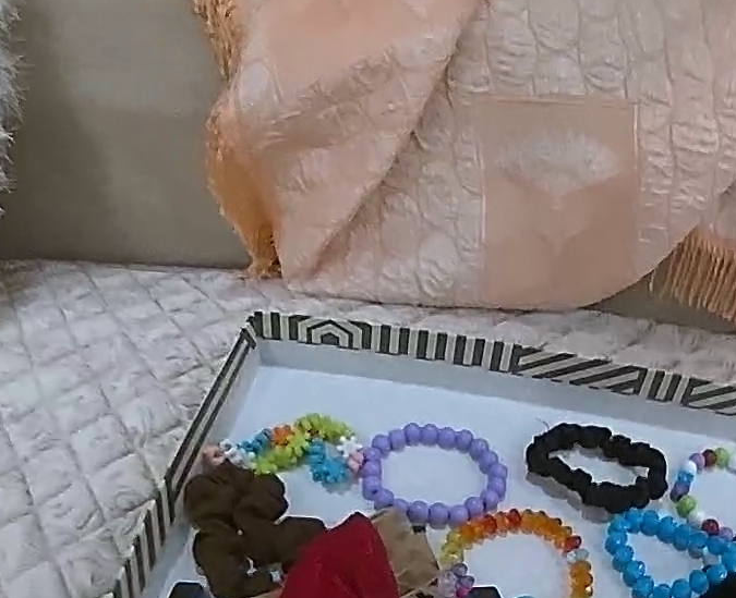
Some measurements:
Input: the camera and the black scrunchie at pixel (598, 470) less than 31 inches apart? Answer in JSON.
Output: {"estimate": true}
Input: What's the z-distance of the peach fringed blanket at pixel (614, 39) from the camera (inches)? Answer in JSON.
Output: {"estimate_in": 14.7}
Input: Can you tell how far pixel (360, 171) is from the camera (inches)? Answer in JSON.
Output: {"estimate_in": 16.4}
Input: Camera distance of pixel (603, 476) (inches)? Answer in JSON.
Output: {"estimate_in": 12.7}
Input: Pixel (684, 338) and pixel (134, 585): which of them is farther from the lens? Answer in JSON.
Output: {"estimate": "pixel (684, 338)"}
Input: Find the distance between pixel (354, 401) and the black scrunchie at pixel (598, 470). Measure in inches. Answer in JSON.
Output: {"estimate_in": 5.3}
